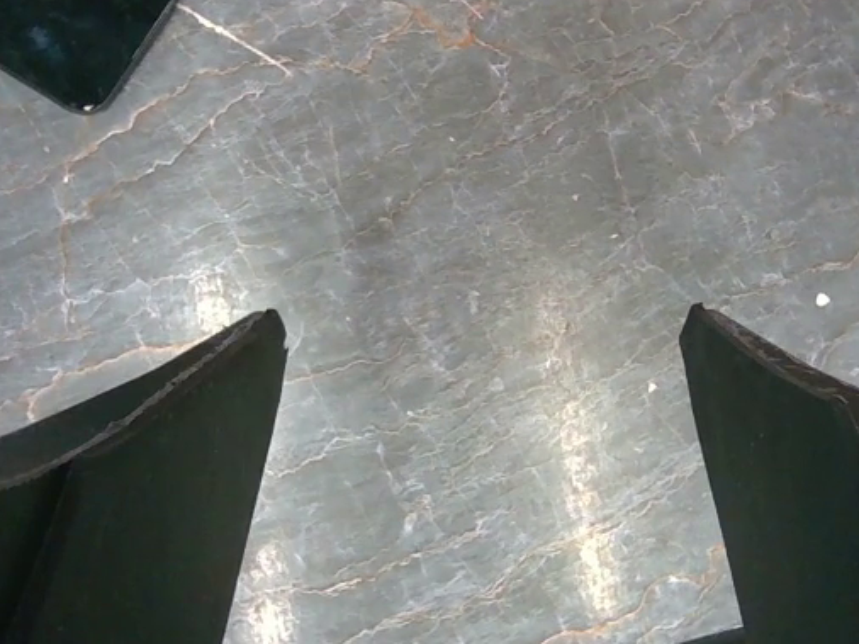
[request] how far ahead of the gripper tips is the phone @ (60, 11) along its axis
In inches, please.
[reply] 7.1
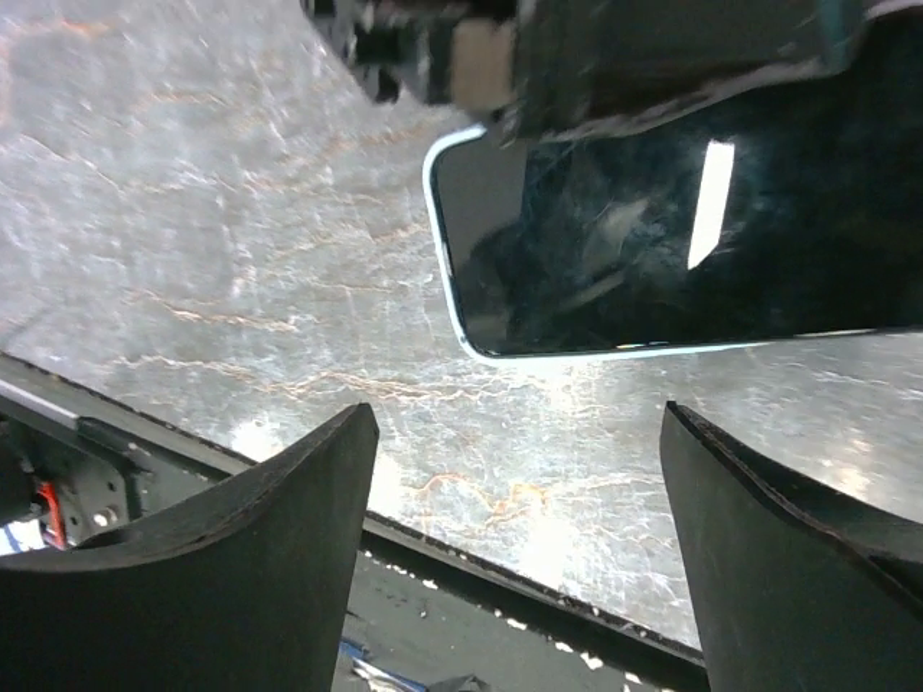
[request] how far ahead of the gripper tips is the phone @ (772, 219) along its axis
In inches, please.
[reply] 2.0
